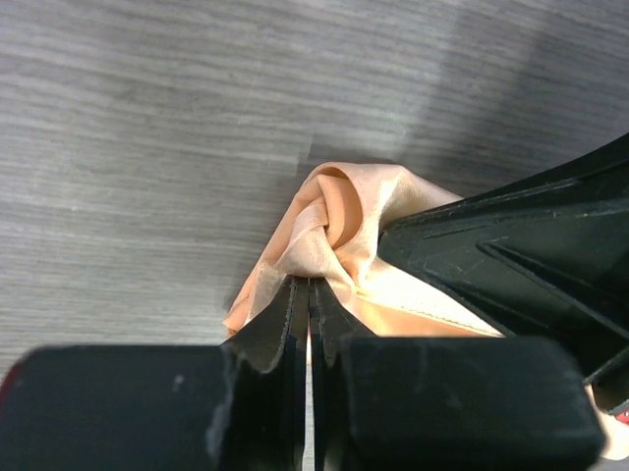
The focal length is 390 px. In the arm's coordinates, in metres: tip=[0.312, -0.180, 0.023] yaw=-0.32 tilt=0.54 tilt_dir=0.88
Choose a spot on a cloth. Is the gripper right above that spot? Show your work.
Cloth: at (324, 237)
Going straight down, the gripper lands at: (301, 272)
Offset right in the image ≈ 0.005 m
Offset up in the image ≈ 0.023 m
Image right, in the arm's axes = (cos(yaw), sin(yaw)) = (cos(-0.32), sin(-0.32)) = (0.949, -0.315)
Image up, in the arm's axes = (-sin(yaw), cos(yaw)) = (0.315, 0.949)
Move = offset right × image right + offset up × image up = 0.005 × (0.949, -0.315) + 0.023 × (0.315, 0.949) = (0.012, 0.020) m
Goal = tip + move = (0.312, -0.180) + (0.012, 0.020) = (0.324, -0.160) m
Distance to move = √(0.012² + 0.020²) = 0.023 m
Lined up (within 0.02 m)? 0.023 ≥ 0.02, so no
